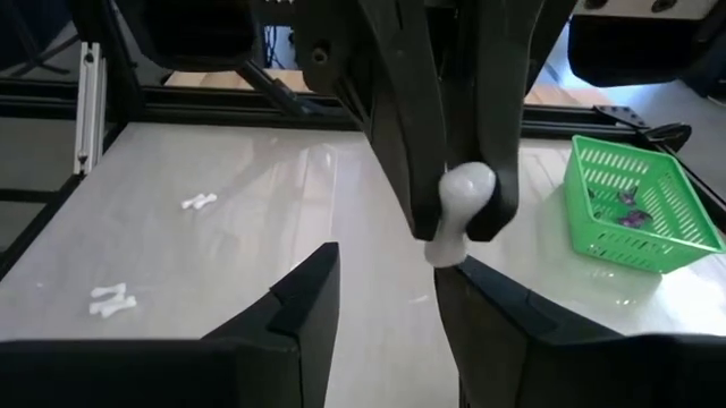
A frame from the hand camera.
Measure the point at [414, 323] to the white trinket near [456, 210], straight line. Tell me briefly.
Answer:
roughly 26.6 centimetres
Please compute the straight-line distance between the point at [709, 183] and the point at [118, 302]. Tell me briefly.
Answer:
About 66.1 centimetres.
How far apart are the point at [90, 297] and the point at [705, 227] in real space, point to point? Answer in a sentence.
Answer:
It comes to 54.6 centimetres.
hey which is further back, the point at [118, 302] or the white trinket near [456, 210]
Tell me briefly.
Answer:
The point at [118, 302].
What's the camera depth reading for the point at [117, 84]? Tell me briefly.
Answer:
Looks like 45.3 centimetres.
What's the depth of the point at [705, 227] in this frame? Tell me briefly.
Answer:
Roughly 33.7 centimetres.
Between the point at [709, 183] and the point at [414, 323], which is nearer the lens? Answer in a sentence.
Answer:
That's the point at [414, 323].
